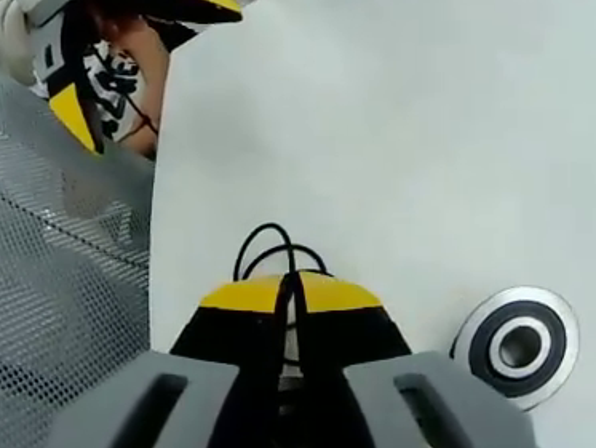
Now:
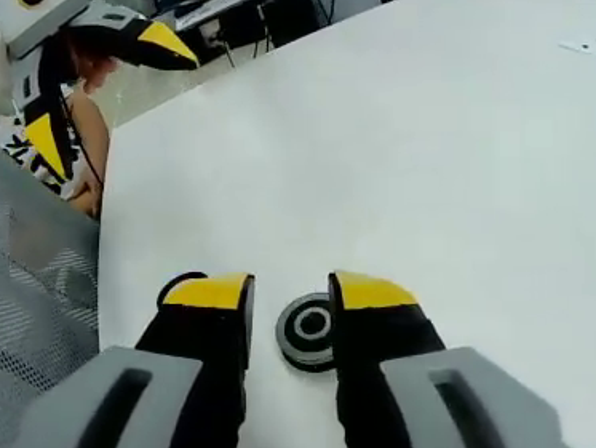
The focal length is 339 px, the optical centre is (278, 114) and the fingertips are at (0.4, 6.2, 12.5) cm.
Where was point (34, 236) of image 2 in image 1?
[77, 188]
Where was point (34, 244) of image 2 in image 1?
[79, 196]
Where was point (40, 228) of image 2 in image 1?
[83, 179]
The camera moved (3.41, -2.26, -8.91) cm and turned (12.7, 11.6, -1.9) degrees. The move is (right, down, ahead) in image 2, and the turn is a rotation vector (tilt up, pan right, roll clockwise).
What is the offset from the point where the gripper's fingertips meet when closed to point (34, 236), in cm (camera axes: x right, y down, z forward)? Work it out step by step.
Match in image 1: (77, 188)
Lens distortion: too large to triangulate
Depth ≈ 23.8 cm
Right of the camera ≈ -22.5 cm
Down from the camera ≈ 11.2 cm
Offset = (right, down, depth) - fingertips = (-22.5, 11.2, 23.8) - (0.4, 6.2, 12.5) = (-22.9, 5.0, 11.3) cm
Would the fingertips close on that exact spot? no
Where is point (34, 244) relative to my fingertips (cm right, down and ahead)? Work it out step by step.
Match in image 1: (79, 196)
Lens distortion: too large to triangulate
Depth ≈ 23.2 cm
Right of the camera ≈ -22.2 cm
Down from the camera ≈ 11.7 cm
Offset = (right, down, depth) - fingertips = (-22.2, 11.7, 23.2) - (0.4, 6.2, 12.5) = (-22.6, 5.5, 10.7) cm
Would the fingertips close on that exact spot? no
